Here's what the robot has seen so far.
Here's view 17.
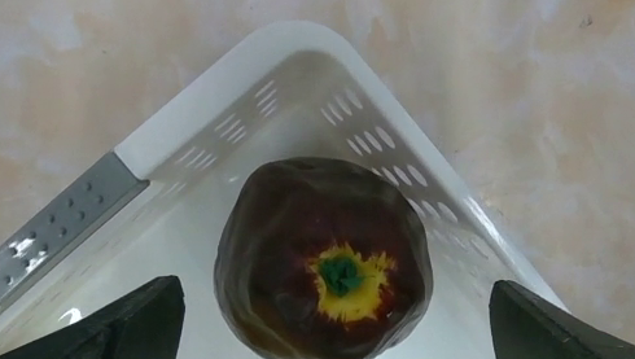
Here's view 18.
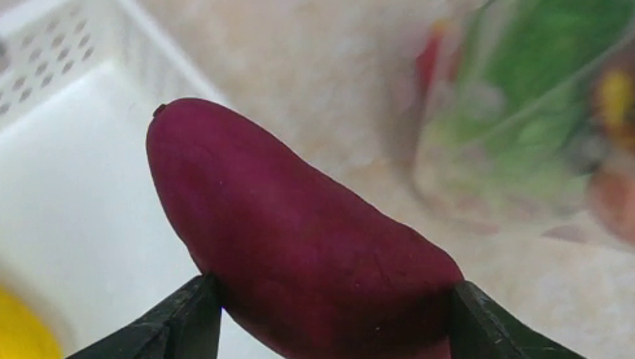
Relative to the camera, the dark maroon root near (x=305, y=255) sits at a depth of 131 mm.
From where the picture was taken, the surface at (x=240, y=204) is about 132 mm away.
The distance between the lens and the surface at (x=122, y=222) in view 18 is 356 mm.
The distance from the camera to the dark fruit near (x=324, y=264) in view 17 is 148 mm.
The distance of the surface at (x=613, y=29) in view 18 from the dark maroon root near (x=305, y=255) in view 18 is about 189 mm.
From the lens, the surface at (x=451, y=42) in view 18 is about 346 mm away.
